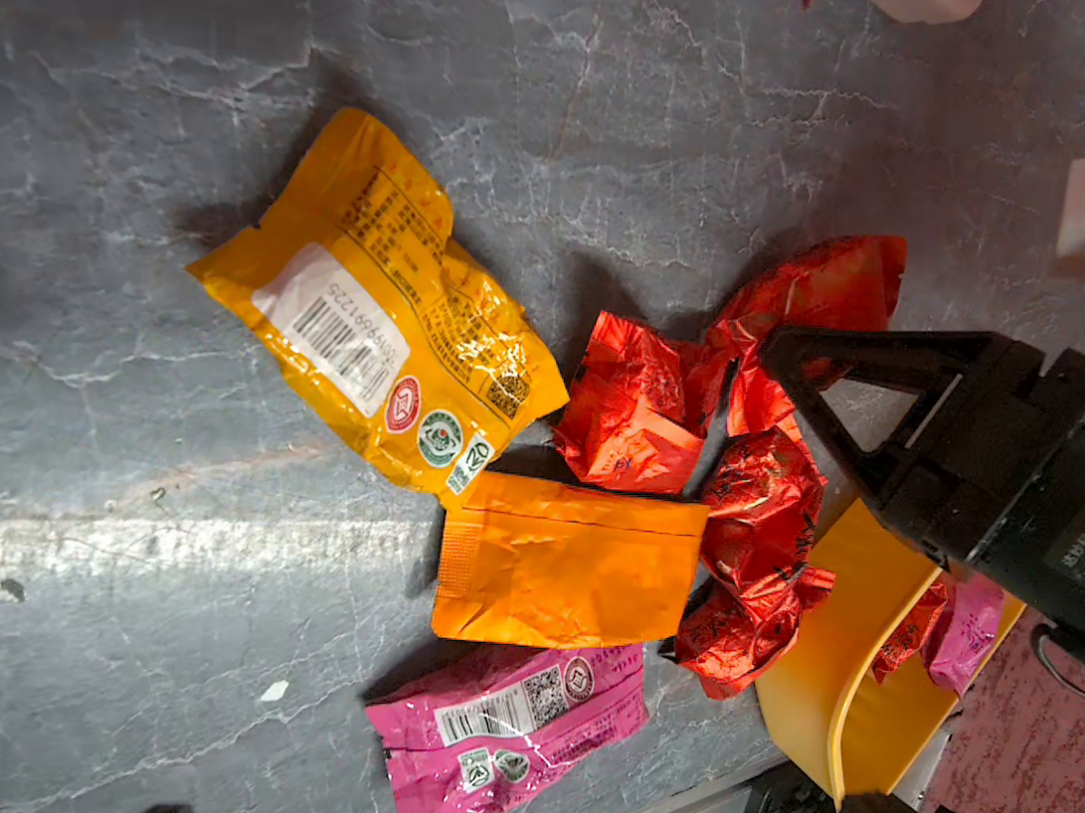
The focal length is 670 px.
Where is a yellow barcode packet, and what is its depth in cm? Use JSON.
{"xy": [397, 335], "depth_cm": 16.2}
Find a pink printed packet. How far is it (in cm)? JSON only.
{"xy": [489, 728], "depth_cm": 23.5}
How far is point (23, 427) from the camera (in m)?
0.152
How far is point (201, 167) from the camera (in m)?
0.156
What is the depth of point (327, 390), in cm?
15.9
